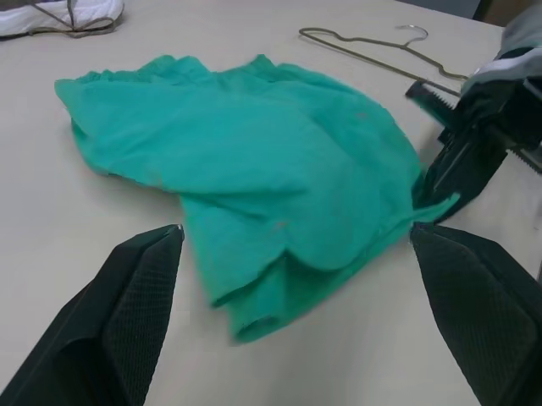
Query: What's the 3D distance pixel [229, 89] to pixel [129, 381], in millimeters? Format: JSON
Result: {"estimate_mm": 318}
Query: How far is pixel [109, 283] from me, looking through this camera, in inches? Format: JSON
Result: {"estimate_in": 2.6}
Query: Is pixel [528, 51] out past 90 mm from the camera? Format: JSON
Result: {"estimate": true}
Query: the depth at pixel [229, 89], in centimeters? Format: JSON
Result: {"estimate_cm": 34.2}
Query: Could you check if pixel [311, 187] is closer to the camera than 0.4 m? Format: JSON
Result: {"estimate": true}
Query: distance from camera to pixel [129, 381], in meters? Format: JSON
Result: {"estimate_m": 0.065}
